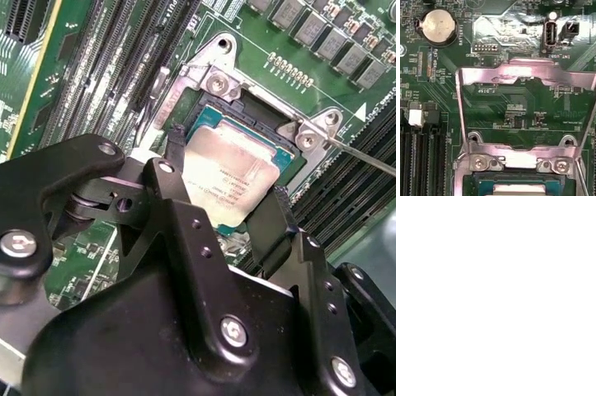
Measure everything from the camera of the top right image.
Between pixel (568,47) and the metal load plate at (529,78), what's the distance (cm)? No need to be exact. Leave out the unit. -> 3
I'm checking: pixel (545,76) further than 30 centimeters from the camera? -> No.
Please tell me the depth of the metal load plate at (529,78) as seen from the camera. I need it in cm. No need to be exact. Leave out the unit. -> 16
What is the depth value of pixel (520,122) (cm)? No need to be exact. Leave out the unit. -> 16
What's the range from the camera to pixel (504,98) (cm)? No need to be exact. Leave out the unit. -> 16
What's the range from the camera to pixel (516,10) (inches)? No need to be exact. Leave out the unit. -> 7
